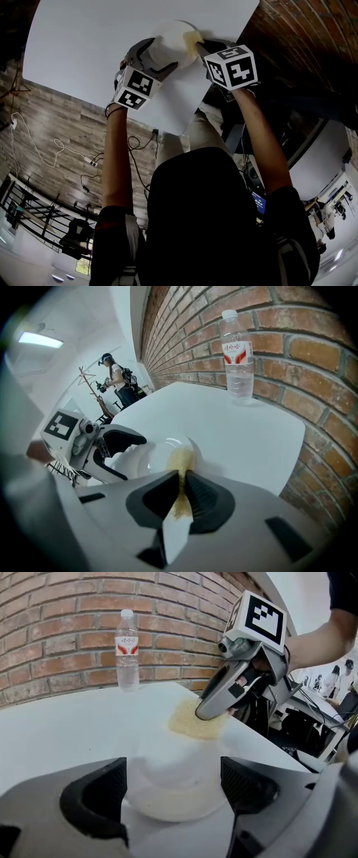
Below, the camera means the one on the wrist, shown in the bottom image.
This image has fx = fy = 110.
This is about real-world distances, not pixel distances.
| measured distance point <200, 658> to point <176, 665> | 12.4 cm. |
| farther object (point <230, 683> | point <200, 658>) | Point <200, 658>. |
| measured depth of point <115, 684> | 32.8 cm. |
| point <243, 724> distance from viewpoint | 20.8 cm. |
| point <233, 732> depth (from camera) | 18.5 cm. |
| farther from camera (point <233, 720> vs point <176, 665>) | Point <176, 665>. |
